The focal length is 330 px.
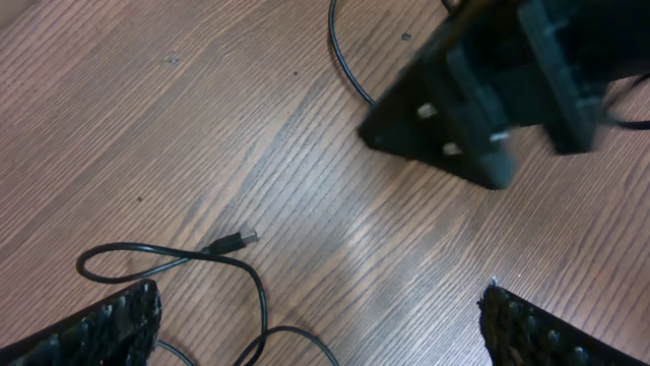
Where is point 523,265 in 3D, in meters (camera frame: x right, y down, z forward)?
(0.179, 0.075, 0.298)

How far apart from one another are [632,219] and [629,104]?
0.378 ft

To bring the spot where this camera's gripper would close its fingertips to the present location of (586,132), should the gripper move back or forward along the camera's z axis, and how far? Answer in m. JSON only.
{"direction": "forward", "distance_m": 0.023}

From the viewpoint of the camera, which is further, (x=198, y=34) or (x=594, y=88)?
(x=198, y=34)

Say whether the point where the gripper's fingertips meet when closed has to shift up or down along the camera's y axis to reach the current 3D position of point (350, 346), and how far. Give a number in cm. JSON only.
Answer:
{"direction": "down", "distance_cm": 10.5}

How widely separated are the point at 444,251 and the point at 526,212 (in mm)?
88

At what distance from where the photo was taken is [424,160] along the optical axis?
0.558ft

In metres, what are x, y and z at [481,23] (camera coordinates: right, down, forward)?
(0.054, -0.055, 0.113)

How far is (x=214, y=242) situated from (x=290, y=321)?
0.095 metres

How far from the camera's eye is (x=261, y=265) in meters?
0.290

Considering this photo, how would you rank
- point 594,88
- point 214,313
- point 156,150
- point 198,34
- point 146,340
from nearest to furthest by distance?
1. point 146,340
2. point 594,88
3. point 214,313
4. point 156,150
5. point 198,34

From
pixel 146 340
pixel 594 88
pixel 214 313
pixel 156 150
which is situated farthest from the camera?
pixel 156 150

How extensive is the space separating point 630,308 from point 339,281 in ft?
0.866

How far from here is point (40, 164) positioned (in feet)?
0.973

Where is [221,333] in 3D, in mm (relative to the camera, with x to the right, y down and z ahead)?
(-89, 128, 279)

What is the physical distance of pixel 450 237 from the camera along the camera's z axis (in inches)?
11.81

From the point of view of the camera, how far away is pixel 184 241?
29.0 cm

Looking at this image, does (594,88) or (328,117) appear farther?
(328,117)

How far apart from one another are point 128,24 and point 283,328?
32.4cm

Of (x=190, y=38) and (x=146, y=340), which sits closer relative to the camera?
(x=146, y=340)

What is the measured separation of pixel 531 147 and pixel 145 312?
344mm

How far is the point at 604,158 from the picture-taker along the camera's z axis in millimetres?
318

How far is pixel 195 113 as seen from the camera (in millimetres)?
309

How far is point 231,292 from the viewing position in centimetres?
28.5

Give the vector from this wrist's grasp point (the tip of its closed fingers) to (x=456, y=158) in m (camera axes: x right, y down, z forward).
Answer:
(0.060, -0.045, 0.055)

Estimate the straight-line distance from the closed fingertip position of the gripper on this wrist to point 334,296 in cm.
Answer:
20.3

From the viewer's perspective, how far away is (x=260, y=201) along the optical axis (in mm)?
298
